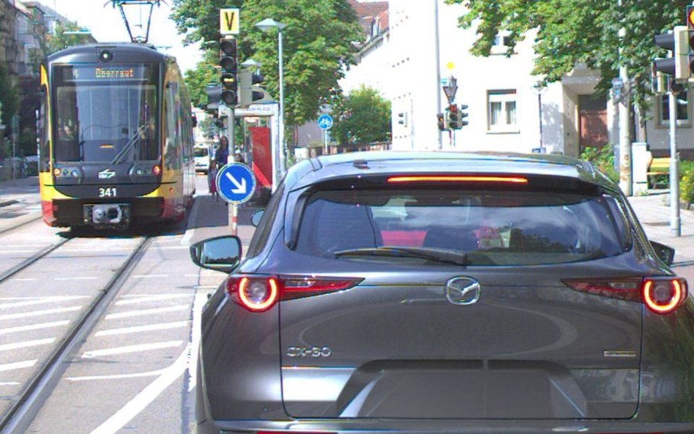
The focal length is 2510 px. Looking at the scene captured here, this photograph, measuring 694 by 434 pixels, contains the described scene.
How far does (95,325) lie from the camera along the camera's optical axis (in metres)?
21.7

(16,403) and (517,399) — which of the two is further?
(16,403)

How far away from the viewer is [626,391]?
8.22m

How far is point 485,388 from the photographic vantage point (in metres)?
8.26

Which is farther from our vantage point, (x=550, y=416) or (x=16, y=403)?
(x=16, y=403)

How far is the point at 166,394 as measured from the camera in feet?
51.5

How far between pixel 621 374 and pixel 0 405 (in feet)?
24.4

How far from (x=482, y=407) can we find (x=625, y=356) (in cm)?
50

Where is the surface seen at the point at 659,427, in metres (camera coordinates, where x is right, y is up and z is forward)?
(1.02, -0.68, 8.13)

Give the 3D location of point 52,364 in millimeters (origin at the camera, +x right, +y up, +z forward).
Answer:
(-2088, -1039, 17842)

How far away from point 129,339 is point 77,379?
327cm

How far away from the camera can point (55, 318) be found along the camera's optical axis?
23.0 m

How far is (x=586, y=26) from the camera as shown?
249 feet

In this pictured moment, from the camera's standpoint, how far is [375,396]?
8.21 metres

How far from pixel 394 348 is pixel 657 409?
2.89ft

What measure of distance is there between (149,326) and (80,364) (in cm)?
395

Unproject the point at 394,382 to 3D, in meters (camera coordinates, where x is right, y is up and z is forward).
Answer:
(0.16, -0.53, 8.14)

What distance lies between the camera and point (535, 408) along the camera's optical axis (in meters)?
8.19

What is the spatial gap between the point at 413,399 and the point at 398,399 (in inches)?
11.5

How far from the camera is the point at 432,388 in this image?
8.20 m
